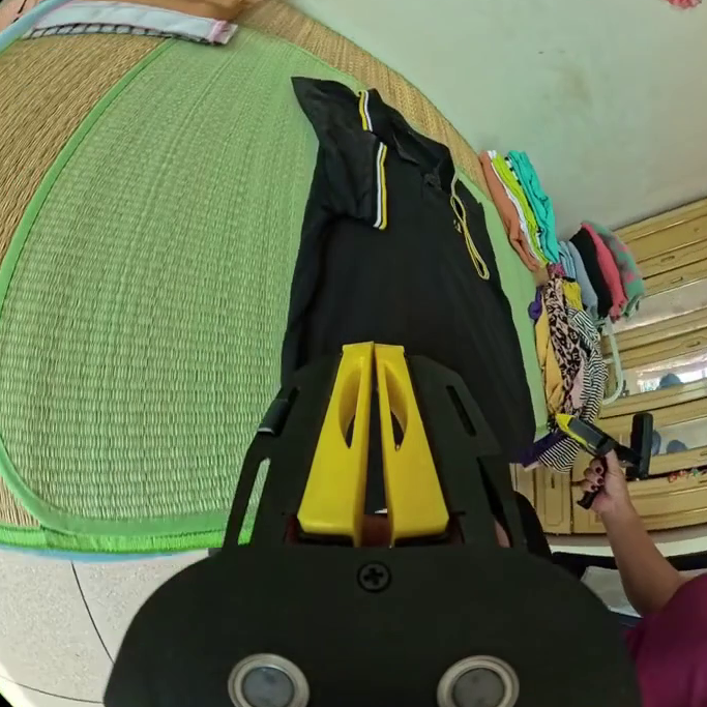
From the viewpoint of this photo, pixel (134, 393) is 192 mm away.
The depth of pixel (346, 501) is 65 mm.
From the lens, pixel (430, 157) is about 589 mm away.
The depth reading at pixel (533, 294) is 1031 mm.
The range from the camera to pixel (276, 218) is 327 mm.
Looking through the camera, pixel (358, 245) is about 368 mm away.
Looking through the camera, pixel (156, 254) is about 227 mm away.
